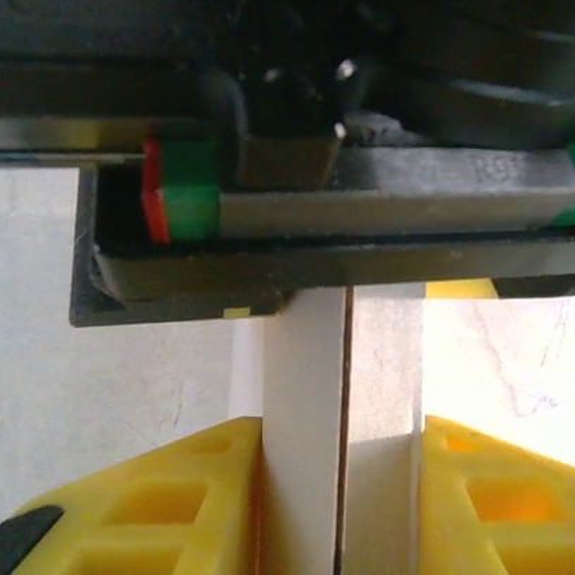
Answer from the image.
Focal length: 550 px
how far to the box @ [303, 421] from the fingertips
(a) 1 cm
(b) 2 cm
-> (b)
